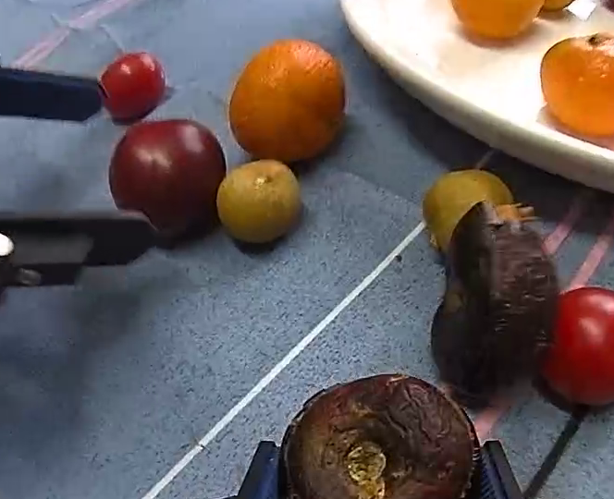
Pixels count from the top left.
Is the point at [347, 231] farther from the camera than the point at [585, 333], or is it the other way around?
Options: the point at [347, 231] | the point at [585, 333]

the point at [347, 231]

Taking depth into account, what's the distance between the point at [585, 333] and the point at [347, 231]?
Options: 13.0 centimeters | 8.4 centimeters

8.4 centimeters

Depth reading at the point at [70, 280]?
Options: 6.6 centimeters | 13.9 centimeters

13.9 centimeters

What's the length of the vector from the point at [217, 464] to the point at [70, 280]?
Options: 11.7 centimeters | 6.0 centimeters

6.0 centimeters

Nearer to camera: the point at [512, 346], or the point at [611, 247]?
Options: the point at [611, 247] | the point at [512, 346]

the point at [512, 346]

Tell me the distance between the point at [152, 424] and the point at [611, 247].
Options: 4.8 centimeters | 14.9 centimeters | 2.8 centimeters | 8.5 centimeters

14.9 centimeters

